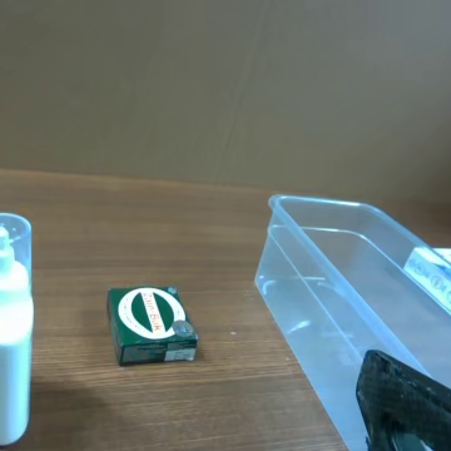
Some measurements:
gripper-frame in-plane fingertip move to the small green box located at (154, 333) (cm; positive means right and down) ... (-0.9, 14.3)
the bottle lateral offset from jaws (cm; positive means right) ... -8.1
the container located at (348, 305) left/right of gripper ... right
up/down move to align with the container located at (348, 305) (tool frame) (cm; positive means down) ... 10.0
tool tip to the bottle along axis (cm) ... 9.3
